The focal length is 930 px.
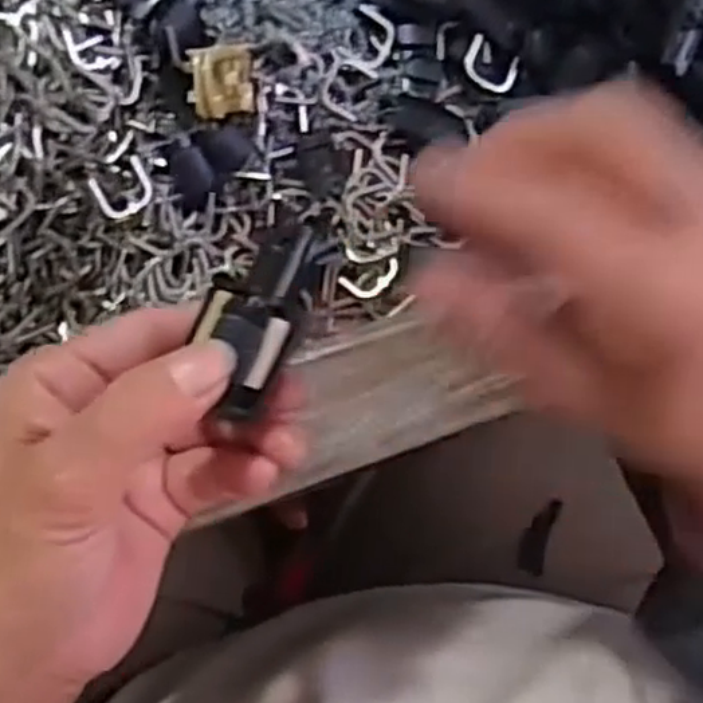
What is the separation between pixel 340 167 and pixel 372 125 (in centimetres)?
1.9

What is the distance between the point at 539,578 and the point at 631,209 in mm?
251

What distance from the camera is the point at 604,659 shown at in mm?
331

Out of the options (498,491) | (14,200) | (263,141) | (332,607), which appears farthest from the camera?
(498,491)

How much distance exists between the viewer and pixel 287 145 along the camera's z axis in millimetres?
320

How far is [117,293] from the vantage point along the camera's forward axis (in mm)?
305

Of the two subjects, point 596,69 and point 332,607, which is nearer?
point 596,69

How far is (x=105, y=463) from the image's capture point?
0.684 feet

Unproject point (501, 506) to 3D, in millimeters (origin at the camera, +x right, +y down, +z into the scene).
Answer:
(68, 71, 442)

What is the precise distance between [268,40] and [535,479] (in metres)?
0.23

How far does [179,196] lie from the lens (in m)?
0.31

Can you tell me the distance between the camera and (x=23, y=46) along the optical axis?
0.915 ft

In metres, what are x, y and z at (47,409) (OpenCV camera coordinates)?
(-0.078, 0.015, 0.232)

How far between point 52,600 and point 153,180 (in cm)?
14.8

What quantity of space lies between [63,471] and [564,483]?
276mm

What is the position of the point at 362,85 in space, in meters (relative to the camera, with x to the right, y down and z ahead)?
(0.004, -0.094, 0.325)

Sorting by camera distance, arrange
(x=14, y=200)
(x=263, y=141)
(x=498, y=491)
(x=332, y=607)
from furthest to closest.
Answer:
1. (x=498, y=491)
2. (x=332, y=607)
3. (x=263, y=141)
4. (x=14, y=200)

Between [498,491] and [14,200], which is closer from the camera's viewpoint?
[14,200]

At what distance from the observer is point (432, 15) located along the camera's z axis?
32.1 centimetres

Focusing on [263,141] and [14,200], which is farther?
[263,141]

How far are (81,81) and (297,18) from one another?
2.97 inches

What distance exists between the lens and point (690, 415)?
231 mm

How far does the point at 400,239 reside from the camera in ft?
1.06
